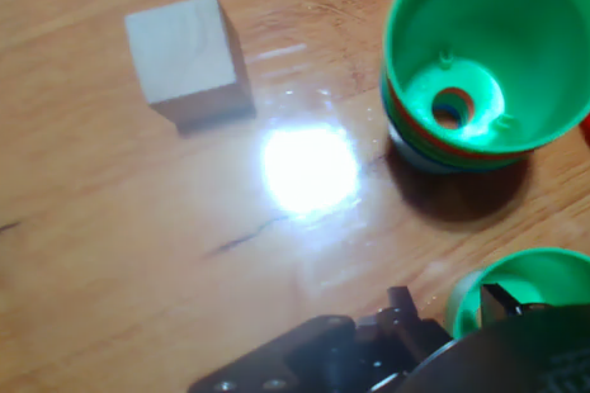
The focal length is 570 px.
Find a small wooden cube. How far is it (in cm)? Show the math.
Pixel: (184, 43)
Edges: (174, 4), (202, 119)
Span in pixels = √((202 - 174)² + (119 - 4)²) = 118 px
Real span ≈ 6.5 cm
Depth = focal length · real span / span in pixels = 570 · 6.5 / 118 = 31.4 cm
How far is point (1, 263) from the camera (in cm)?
32.4
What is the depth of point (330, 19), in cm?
34.3
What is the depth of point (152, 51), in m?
0.29
